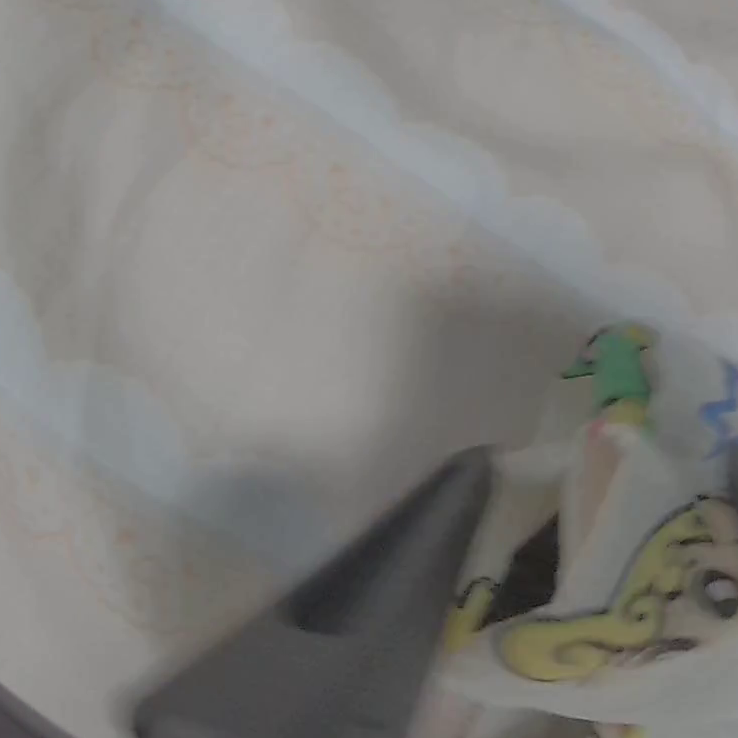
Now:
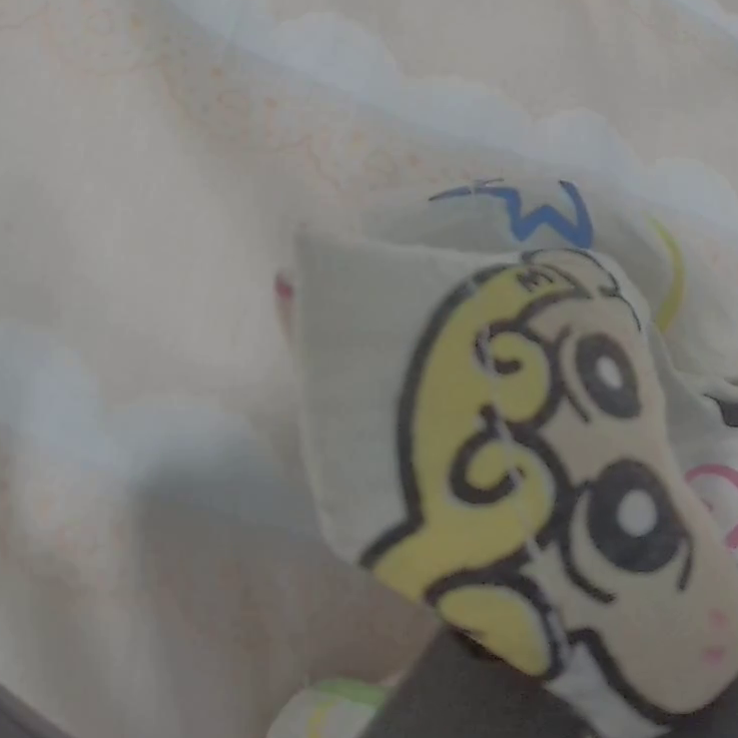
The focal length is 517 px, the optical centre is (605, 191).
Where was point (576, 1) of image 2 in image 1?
[735, 200]
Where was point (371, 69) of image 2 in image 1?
[580, 263]
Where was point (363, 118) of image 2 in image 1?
[572, 308]
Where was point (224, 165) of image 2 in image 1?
[461, 341]
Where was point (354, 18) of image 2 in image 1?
[568, 212]
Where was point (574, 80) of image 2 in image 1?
[729, 278]
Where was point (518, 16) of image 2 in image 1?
[691, 215]
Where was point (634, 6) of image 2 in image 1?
out of view
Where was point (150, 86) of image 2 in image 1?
[399, 258]
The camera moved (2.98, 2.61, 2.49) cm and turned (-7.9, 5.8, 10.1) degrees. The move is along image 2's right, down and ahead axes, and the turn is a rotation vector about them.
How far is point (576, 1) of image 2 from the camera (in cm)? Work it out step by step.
In image 1: (735, 200)
Lens distortion: small
Without the rotation = (735, 200) rotated by (7.9, -5.8, -10.1) degrees = (675, 111)
Disparity in y = 111 - 1 = 110 px
Pixels from centre = 111 - 191 = -80 px
Depth = (focal length * move down - pixels from centre * move ahead) / disparity = (517 * 2.61 - (-80) * 2.49) / 110 = (1349.37 - (-199.2)) / 110 = 1548.57 / 110 = 14.1 cm
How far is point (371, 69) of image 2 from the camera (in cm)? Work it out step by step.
In image 1: (580, 263)
Lens distortion: too large to triangulate
Depth by eye ≈ 9.6 cm
